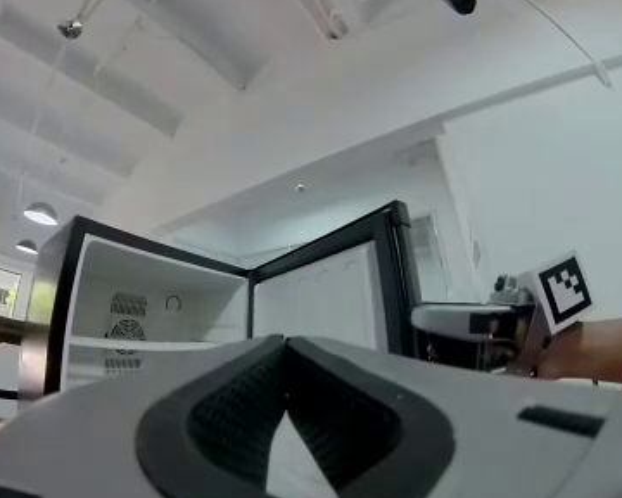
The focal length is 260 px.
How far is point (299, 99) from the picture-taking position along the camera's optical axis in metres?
2.06

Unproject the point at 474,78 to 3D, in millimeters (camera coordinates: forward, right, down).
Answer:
(1311, 1064, -1033)

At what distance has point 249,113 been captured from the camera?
2394mm

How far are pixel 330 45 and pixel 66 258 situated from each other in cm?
266.0

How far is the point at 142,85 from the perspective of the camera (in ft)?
8.35

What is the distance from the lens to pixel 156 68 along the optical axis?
7.663 ft

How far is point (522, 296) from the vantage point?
22.4 centimetres

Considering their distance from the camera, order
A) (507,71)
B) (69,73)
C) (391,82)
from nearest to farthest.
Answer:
(507,71), (391,82), (69,73)

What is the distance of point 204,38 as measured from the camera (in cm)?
204.5

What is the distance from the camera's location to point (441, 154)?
2.93m

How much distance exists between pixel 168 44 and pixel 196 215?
1966 millimetres

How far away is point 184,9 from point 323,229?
11.206ft

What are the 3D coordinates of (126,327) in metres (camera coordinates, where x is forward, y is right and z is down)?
(0.516, -0.417, 0.194)

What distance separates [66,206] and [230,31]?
5.50 meters

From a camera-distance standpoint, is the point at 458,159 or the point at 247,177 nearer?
the point at 458,159

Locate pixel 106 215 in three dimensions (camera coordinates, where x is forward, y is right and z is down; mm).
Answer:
(4147, -3943, -554)

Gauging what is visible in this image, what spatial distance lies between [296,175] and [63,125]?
3979mm

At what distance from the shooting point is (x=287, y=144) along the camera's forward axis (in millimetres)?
1999

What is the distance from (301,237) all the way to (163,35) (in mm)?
3363

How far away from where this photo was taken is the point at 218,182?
2361 millimetres

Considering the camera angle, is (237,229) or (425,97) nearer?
(425,97)

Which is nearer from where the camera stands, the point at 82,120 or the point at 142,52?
the point at 142,52

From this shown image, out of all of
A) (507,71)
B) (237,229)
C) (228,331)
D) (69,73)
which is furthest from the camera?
(237,229)
